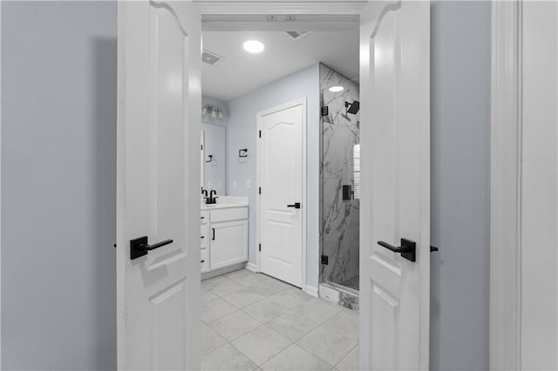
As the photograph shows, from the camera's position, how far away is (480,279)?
880 millimetres

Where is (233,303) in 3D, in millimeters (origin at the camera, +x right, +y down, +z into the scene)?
(-458, 1182, 2361)

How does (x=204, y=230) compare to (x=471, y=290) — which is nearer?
(x=471, y=290)

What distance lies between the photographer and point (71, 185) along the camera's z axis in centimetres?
98

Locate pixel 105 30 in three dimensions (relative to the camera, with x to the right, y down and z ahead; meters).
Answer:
(-0.75, -0.67, 1.01)

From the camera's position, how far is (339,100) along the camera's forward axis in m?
2.83

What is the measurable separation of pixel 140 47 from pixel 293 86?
2.18 m

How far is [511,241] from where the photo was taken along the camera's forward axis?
78cm

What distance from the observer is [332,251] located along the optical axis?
107 inches

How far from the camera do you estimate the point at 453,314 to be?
0.93 metres

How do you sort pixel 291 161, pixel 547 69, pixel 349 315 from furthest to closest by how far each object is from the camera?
pixel 291 161 > pixel 349 315 > pixel 547 69

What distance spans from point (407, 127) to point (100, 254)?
1.35 metres

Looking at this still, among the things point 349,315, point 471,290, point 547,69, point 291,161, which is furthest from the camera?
point 291,161

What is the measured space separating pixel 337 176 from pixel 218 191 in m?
1.84

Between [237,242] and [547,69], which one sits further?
[237,242]

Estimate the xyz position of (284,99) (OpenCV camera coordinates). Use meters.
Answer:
(0.07, -1.05, 2.88)

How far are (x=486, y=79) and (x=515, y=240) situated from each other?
0.58 m

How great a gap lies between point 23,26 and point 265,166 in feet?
7.76

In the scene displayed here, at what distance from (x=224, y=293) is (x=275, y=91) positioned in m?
2.47

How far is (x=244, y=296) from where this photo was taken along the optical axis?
98.9 inches

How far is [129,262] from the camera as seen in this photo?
0.81 meters

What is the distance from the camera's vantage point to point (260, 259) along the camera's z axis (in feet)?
10.4

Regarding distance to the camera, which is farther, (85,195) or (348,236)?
(348,236)
